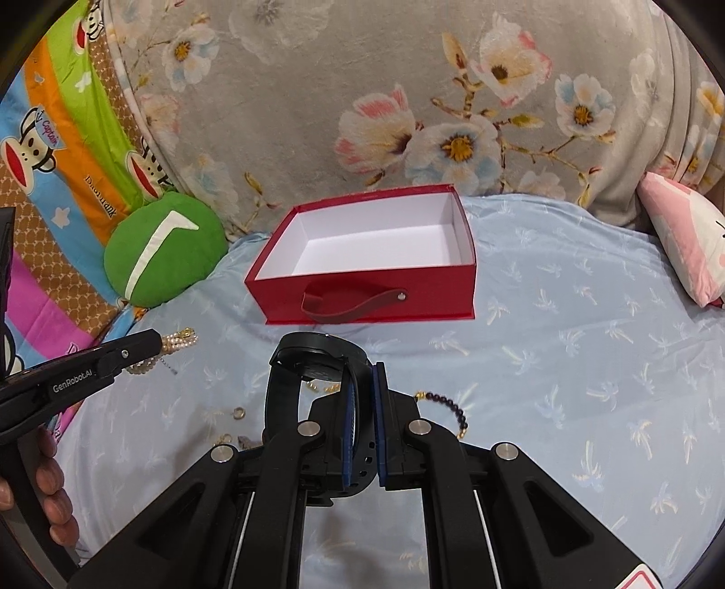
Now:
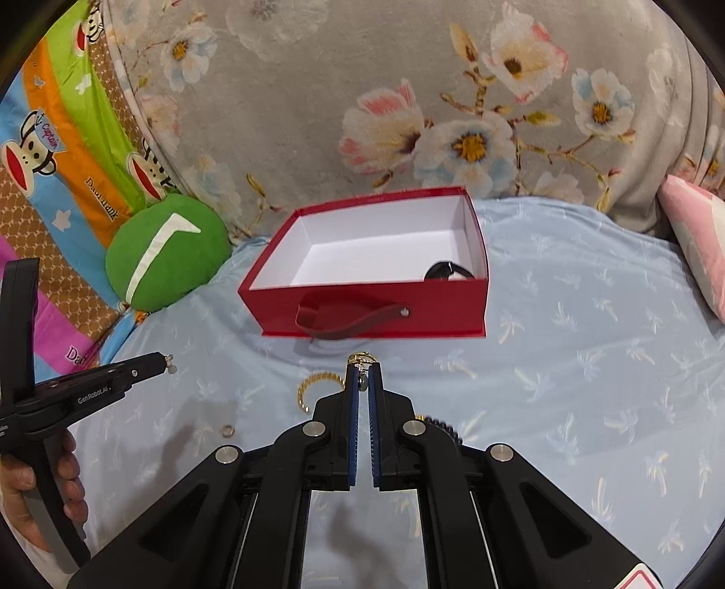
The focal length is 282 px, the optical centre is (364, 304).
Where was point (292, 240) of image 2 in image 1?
[291, 235]
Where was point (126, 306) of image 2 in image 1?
[124, 302]
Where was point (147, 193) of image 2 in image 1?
[145, 191]
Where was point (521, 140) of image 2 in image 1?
[506, 141]
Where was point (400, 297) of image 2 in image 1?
[397, 283]
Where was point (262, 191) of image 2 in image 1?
[259, 189]
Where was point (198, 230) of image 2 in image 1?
[196, 227]
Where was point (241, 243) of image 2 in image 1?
[237, 240]
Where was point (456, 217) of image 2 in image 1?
[445, 212]
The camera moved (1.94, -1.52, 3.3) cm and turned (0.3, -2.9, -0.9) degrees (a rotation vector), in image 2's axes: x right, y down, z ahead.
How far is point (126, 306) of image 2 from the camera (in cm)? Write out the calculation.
In image 1: (124, 302)
Lens distortion: too large to triangulate
Estimated depth ~ 54.8 cm
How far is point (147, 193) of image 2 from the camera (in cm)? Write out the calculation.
In image 1: (145, 191)
Lens distortion: too large to triangulate
Estimated depth ~ 56.3 cm
